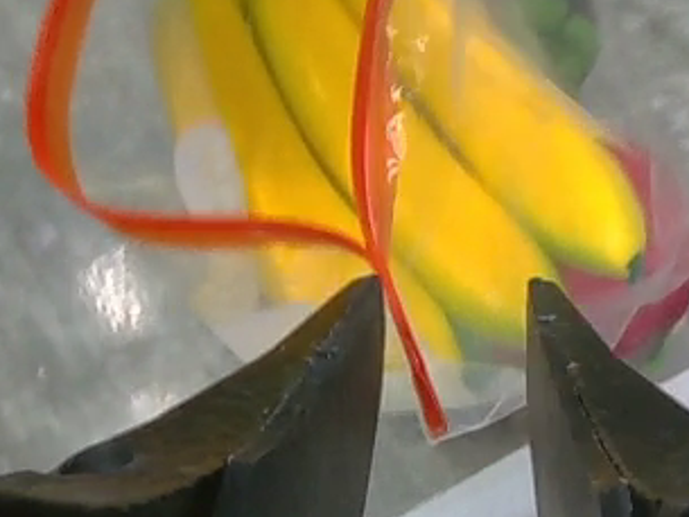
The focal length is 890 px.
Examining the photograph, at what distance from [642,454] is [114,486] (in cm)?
4.2

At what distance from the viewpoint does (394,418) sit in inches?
14.71

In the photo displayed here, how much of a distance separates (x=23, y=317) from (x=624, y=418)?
0.367 meters

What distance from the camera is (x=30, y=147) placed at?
43.6 cm

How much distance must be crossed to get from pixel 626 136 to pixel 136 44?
24.0cm

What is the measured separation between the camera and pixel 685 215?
0.381m

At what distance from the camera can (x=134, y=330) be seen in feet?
1.323

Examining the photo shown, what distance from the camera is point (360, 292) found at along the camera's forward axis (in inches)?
5.39

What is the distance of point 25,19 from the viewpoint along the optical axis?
1.504 feet

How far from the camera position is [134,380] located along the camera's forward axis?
0.397 meters

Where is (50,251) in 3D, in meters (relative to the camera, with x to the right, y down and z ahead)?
(-0.129, -0.004, 0.420)

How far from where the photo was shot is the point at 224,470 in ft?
0.242

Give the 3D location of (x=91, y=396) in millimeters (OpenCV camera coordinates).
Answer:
(-104, 57, 398)

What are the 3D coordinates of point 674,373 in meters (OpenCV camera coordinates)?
(0.138, 0.049, 0.363)

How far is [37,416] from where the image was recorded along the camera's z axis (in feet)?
1.309

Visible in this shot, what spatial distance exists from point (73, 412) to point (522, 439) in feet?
0.617

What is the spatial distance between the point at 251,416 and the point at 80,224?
35.0 cm
